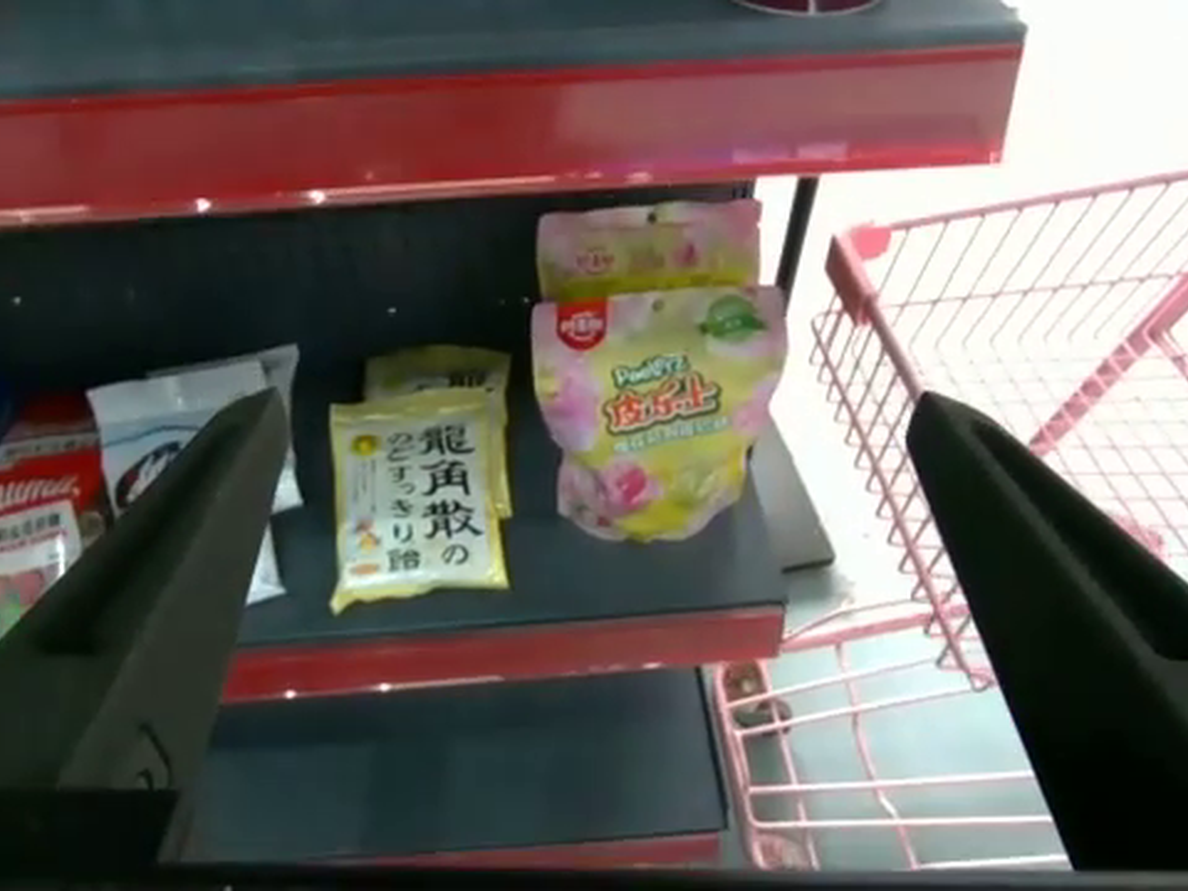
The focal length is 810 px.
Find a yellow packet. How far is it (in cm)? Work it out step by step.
Pixel: (412, 441)
Edge pixels: (338, 504), (492, 495)
Apparent size = √((492 − 338)² + (504 − 495)²) = 154 px
Physical size ≈ 12.2 cm
Distance from the camera = focal length × physical size ÷ apparent size = 810 × 12.2 ÷ 154 = 64.2 cm
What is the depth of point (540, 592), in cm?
62.4
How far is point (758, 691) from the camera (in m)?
1.107
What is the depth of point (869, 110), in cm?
28.4
